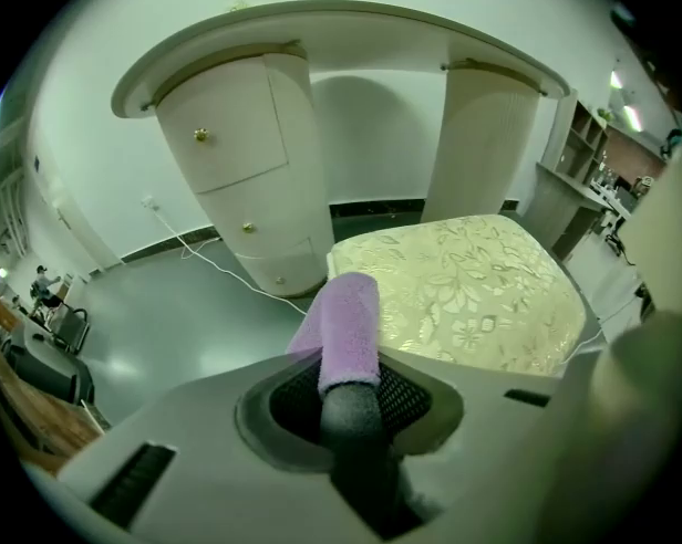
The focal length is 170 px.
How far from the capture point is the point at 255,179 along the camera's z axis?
0.972 feet

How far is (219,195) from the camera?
29.7cm

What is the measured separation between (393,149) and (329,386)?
0.931 metres

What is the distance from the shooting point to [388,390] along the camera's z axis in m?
0.076

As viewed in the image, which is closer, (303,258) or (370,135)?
(303,258)

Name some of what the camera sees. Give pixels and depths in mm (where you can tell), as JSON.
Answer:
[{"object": "drawer pedestal", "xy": [246, 165], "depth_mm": 268}, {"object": "column", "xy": [477, 140], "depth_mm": 292}, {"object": "desk", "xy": [341, 37]}]

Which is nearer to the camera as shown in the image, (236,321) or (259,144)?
(259,144)

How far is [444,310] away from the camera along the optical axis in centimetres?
13.4

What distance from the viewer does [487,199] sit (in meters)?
0.395

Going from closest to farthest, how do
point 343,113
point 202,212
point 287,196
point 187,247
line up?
1. point 287,196
2. point 343,113
3. point 202,212
4. point 187,247

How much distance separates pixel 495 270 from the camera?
0.152 metres

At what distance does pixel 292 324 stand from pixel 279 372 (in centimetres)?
55.9

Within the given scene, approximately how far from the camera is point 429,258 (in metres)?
0.174

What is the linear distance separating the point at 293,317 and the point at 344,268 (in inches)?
19.39

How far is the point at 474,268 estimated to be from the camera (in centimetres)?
15.8

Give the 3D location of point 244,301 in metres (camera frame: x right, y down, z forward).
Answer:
(-0.423, 0.130, 0.668)

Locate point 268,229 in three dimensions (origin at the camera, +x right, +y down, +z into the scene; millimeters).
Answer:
(-183, -107, 396)

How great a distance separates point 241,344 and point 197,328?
274 millimetres
